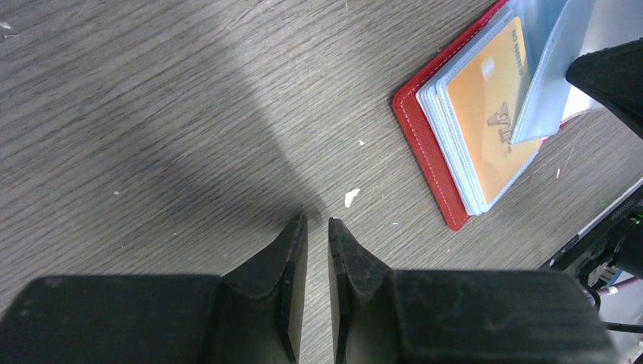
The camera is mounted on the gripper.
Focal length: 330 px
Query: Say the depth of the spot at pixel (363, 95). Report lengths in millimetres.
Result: 142 mm.
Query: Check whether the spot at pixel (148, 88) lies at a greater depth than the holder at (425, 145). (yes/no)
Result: No.
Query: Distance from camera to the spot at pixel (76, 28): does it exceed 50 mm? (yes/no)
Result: Yes.
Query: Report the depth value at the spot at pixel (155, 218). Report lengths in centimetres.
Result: It's about 12.1 cm away.
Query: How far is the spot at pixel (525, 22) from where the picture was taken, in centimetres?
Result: The depth is 15.8 cm.
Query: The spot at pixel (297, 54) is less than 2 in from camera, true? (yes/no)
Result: No.
